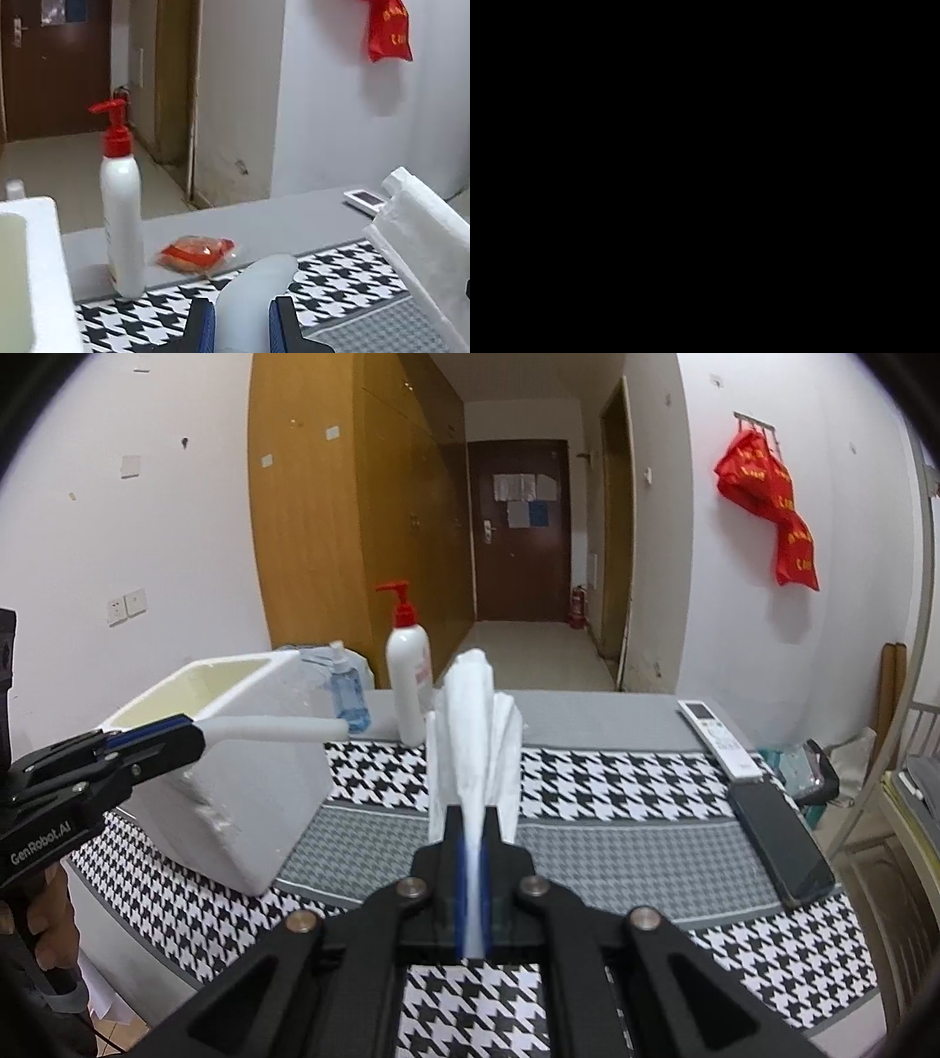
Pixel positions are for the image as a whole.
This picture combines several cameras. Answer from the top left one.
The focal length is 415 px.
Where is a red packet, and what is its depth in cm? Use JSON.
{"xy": [197, 254], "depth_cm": 46.8}
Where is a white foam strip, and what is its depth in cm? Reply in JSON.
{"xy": [249, 326], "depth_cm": 11.9}
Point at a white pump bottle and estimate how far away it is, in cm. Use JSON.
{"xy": [122, 226], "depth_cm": 38.1}
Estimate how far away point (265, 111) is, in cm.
156.3
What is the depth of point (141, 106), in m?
3.30
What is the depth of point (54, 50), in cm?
329.7
